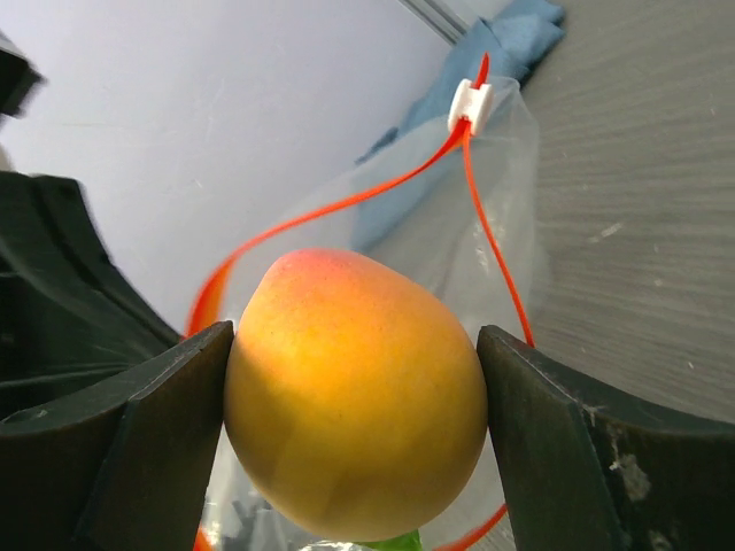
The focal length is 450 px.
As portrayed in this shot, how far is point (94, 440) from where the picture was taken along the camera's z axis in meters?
0.07

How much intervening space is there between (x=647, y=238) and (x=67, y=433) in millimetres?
308

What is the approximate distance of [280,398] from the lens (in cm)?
10.7

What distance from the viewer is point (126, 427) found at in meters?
0.08

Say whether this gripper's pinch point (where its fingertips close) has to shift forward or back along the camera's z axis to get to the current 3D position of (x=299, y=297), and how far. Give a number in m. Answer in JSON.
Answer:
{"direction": "back", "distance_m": 0.032}

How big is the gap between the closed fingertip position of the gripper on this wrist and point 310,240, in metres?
0.60

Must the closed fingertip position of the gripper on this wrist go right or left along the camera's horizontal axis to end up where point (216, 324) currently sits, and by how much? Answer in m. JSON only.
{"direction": "left", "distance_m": 0.045}

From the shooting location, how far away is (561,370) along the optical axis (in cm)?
10.2

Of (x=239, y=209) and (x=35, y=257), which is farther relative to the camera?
(x=239, y=209)

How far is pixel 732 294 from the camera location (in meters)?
0.22

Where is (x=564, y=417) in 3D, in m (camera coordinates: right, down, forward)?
(0.039, 0.026, 0.086)

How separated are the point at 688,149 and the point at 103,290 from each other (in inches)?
13.27

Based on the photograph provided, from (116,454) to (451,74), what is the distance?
0.66m

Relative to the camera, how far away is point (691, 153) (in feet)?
0.91

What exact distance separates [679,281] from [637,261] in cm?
3.1

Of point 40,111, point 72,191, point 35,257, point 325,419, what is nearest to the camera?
point 325,419

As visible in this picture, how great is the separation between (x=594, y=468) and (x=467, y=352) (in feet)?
0.17

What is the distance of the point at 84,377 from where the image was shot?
0.16 metres

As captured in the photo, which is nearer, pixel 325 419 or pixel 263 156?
pixel 325 419

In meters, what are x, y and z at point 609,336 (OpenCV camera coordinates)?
(0.146, 0.033, 0.265)

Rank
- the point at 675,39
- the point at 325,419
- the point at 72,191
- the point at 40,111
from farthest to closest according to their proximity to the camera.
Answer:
1. the point at 40,111
2. the point at 675,39
3. the point at 72,191
4. the point at 325,419

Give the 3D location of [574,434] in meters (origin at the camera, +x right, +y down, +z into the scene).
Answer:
(0.039, 0.028, 0.082)

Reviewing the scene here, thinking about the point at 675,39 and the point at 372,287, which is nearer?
the point at 372,287

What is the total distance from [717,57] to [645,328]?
7.90 inches

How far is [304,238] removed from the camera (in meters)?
0.73

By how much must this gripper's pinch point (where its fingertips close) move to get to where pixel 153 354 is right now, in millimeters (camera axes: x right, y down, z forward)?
(-73, 9, 13)

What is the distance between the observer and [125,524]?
0.268ft
